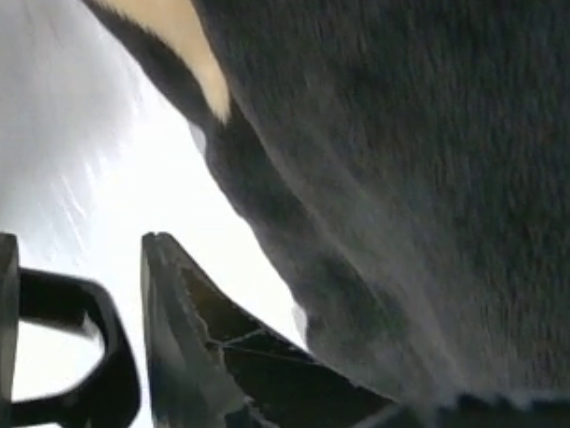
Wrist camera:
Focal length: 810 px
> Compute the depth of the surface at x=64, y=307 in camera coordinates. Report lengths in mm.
164 millimetres.
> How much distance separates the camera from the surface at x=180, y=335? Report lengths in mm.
97 millimetres.
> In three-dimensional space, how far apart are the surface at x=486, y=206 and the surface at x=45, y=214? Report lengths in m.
0.146 metres.
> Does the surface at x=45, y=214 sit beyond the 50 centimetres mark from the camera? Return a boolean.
False
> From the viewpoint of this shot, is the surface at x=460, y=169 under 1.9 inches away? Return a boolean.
False
